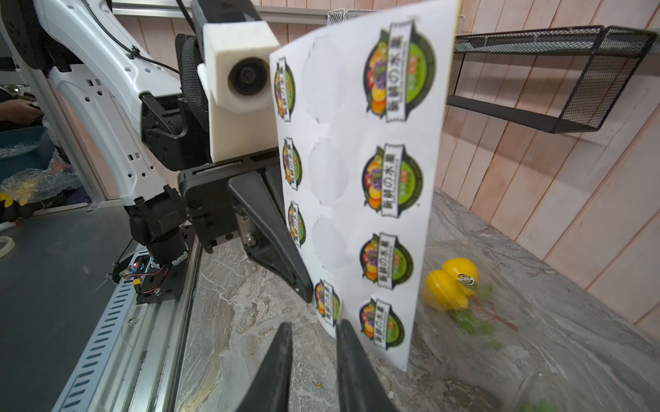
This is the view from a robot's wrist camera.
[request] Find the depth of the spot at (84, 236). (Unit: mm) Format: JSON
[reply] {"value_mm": 550}
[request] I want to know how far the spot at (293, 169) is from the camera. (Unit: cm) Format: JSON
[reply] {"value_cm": 11.0}
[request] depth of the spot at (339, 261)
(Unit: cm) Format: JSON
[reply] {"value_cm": 9.9}
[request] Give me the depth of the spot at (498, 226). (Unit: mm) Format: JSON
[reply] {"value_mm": 614}
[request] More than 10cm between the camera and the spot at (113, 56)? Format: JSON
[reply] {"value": true}
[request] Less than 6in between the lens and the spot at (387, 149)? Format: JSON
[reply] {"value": true}
